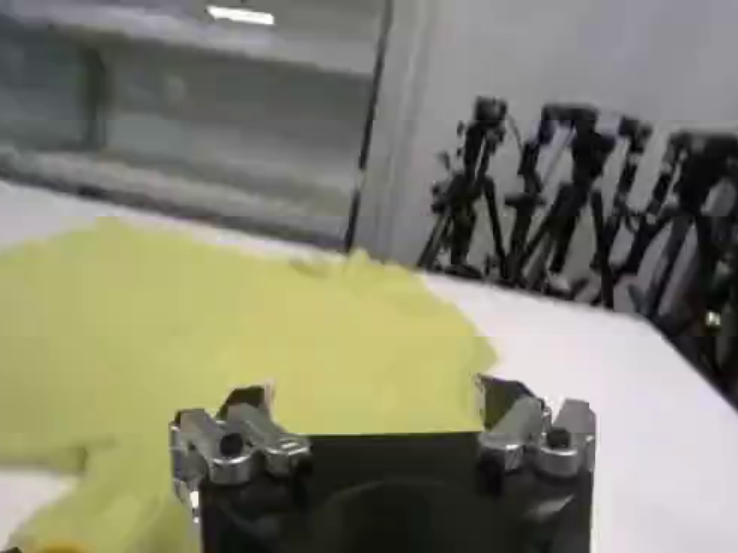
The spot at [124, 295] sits 0.39 m from the camera.
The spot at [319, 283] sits 0.49 m from the camera.
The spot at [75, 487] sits 0.23 m from the camera.
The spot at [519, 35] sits 1.51 m from the camera.
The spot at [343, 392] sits 0.33 m from the camera.
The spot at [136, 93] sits 1.30 m from the camera.
